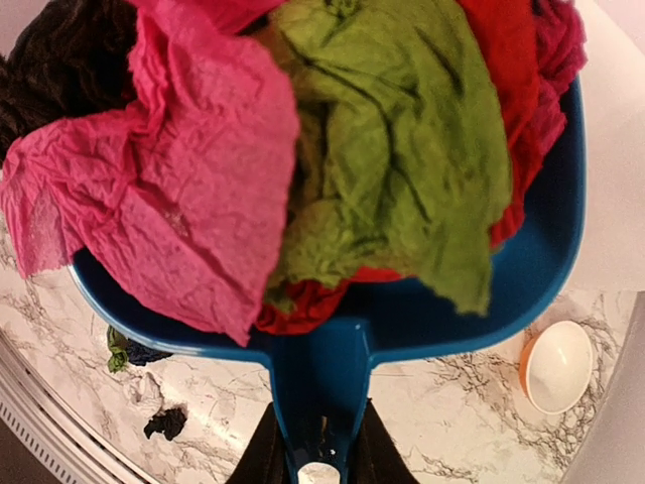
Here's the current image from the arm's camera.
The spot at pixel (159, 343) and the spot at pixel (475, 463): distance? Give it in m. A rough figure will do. Straight line: 0.46 m.
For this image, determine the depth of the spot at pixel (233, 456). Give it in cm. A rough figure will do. Close to 35 cm.
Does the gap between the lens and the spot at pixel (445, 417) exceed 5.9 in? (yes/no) yes
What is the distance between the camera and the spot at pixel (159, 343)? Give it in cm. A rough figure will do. About 6 cm from the camera.
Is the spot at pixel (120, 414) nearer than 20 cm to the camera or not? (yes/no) no
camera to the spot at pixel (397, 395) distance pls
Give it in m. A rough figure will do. I'd say 0.37 m.
